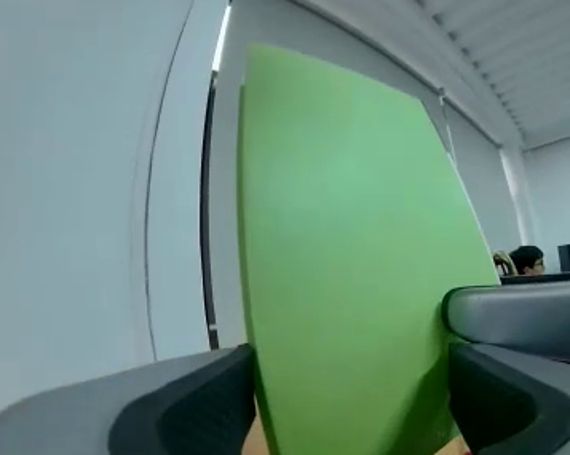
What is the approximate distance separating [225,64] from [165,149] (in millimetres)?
473

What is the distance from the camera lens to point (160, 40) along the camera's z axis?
1.693 ft

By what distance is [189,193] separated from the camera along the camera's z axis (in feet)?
1.62

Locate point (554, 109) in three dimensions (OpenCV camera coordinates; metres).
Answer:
(3.289, -1.594, 1.651)

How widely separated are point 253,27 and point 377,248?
111.9 centimetres

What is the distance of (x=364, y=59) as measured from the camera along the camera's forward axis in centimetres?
115.9

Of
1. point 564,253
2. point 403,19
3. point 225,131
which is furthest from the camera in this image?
point 564,253

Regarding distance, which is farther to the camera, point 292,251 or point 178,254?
point 178,254

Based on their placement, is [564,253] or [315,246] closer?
[315,246]

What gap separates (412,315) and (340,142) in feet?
0.28

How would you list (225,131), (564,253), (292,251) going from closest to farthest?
(292,251), (225,131), (564,253)

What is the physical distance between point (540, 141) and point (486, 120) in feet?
5.21

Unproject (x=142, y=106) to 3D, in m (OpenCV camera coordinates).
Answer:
(-0.318, -0.254, 0.484)

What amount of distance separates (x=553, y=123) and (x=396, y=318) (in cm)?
439.5

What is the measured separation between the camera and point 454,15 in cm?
109.8

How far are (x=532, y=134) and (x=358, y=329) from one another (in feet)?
14.44

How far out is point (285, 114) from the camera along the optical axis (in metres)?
0.11

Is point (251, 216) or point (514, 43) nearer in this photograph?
point (251, 216)

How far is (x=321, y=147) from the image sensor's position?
10.6cm

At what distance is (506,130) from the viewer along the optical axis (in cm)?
205.2

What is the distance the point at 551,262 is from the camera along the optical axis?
1959 mm

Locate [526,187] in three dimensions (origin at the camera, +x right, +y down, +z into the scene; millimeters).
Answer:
(2890, -519, 1990)

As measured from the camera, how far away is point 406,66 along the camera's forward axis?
133.9cm
